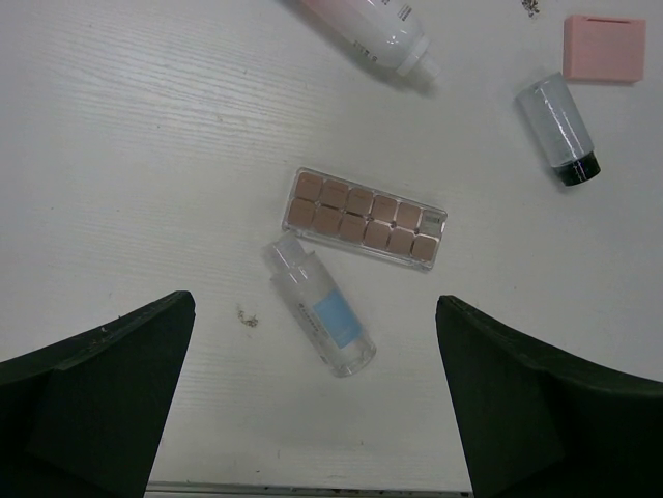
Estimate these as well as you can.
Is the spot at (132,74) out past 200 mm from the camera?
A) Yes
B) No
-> A
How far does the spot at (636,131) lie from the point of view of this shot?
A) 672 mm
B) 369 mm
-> B
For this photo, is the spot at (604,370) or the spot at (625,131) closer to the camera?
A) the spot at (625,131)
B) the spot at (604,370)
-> B
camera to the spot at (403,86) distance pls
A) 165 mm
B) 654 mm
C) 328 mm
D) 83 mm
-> C
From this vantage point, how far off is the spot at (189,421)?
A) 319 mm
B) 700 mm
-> A
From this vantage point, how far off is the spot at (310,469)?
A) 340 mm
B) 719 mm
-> A
